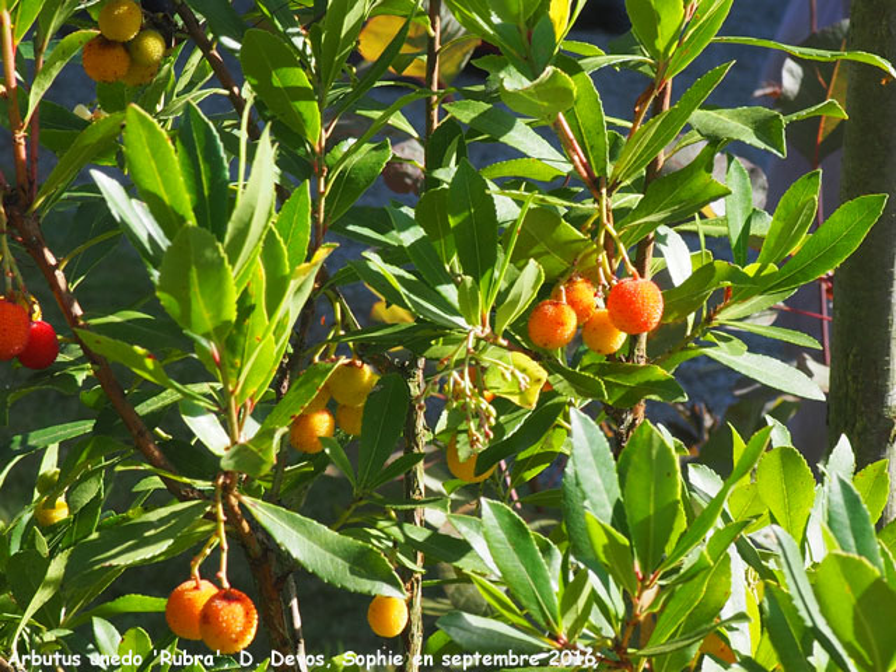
Would the green leaf at column 328, row 552 be more than 400 mm from the camera in this shot?
A) Yes
B) No
-> A) Yes
how far is the red fruit at column 634, row 305 from the fruit cluster at column 594, row 318 in real life
A) 16 mm
B) 27 mm
-> B) 27 mm
Check whether the distance from the camera to the red fruit at column 634, row 305 is below 1000 mm.
A) Yes
B) No
-> A) Yes
What depth does the camera see the fruit cluster at column 594, row 318 at?
A) 575 mm
B) 1092 mm
C) 303 mm
D) 2071 mm
-> A) 575 mm
Measure the straight-line distance from the spot at column 816, row 510 to the green leaf at column 328, row 552.
A) 164 mm
B) 264 mm
-> A) 164 mm
What's the distance between the spot at column 367, row 473 and the spot at column 25, row 151?
A) 47 mm
B) 113 mm
C) 73 mm
D) 175 mm
-> D) 175 mm
